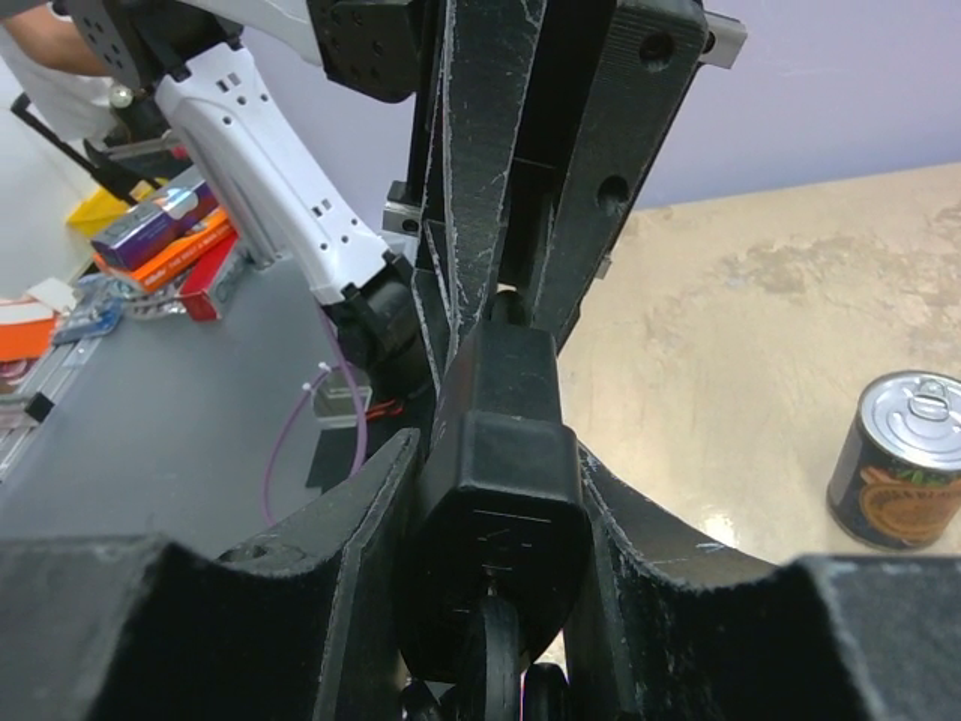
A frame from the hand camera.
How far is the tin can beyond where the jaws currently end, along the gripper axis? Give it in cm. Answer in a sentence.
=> Ignoring sideways offset, the tin can is ahead of the fingertips along the gripper's pointing direction by 9.0 cm.
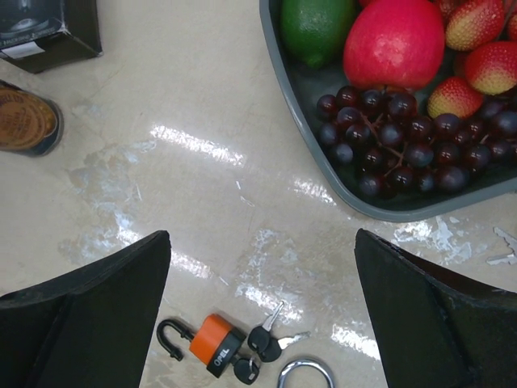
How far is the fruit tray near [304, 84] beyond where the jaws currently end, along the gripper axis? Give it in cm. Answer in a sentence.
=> Ignoring sideways offset, the fruit tray is ahead of the fingertips along the gripper's pointing direction by 20.5 cm.
